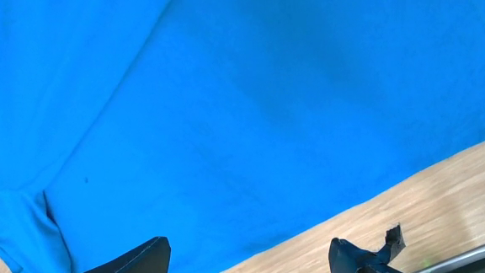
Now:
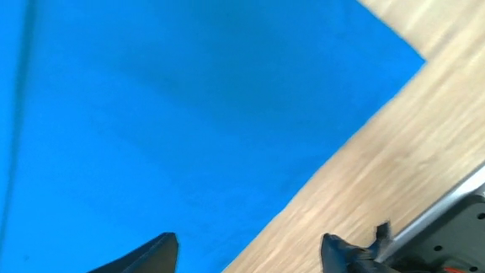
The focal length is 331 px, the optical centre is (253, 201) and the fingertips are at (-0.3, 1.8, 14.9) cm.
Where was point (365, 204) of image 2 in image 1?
[443, 218]
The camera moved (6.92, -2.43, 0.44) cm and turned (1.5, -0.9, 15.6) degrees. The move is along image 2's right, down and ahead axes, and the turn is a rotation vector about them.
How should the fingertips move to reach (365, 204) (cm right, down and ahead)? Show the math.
Match in image 1: (443, 218)
Lens distortion: small
Without the rotation = (443, 218) rotated by (-1.5, 0.9, -15.6) degrees = (449, 174)
Shift in x = 449 - 365 = 84 px
Pixels from centre = 449 - 253 = 196 px
Depth = (focal length * move right - pixels from centre * move ahead) / shift = (331 * 6.92 - 196 * 0.44) / 84 = (2290.52 - 86.24) / 84 = 2204.28 / 84 = 26.2 cm
Right of the camera = (x - centre x) * depth / focal length = (365 - 253) * 26.2 / 331 = 8.9 cm
Down from the camera = (y - centre y) * depth / focal length = (204 - 201) * 26.2 / 331 = 0.2 cm
Offset = (right, down, depth) - fingertips = (8.9, 0.2, 26.2) - (-0.3, 1.8, 14.9) = (9.2, -1.6, 11.3) cm
Would the fingertips close on that exact spot? no
